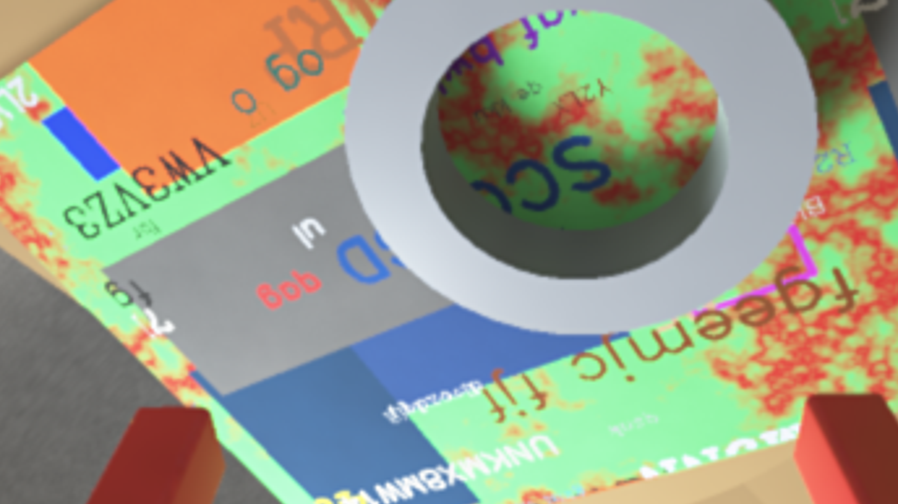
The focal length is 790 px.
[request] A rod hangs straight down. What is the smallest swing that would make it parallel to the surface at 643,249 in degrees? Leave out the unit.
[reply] 1
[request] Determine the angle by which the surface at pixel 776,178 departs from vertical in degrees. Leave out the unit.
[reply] 90
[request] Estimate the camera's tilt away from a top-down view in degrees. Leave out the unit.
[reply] 38
